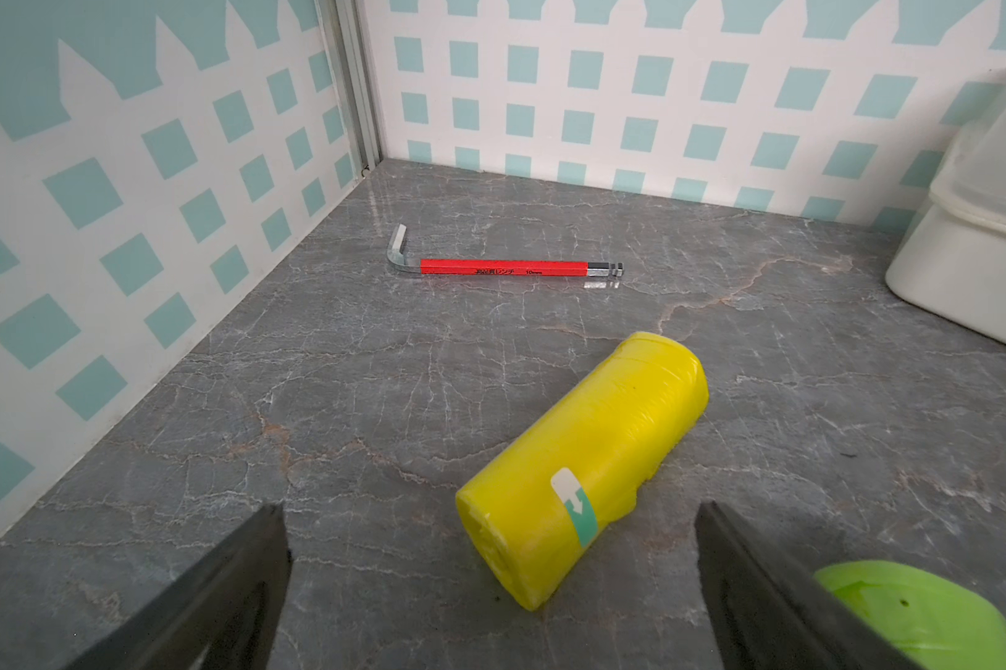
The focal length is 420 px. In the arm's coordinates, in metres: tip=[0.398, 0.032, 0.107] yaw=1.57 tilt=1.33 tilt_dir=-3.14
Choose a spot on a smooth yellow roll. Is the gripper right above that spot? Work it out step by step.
Smooth yellow roll: at (564, 479)
Spot straight below the gripper: (489, 647)
Error right in the picture: about 0.031 m
Error up in the picture: about 0.040 m
Picture right, in the arm's axes = (cos(yaw), sin(yaw)) = (cos(1.57), sin(1.57)) = (0.001, 1.000)
Picture up, in the arm's axes = (-sin(yaw), cos(yaw)) = (-1.000, 0.001)
Move = error right * picture right + error up * picture up = 0.031 * (0.001, 1.000) + 0.040 * (-1.000, 0.001) = (-0.040, 0.031) m
Target = tip + move = (0.398, 0.032) + (-0.040, 0.031) = (0.358, 0.063) m
Distance to move = sqrt((-0.040)^2 + 0.031^2) = 0.051 m
Lined up (within 0.02 m)? 0.051 >= 0.02, so no
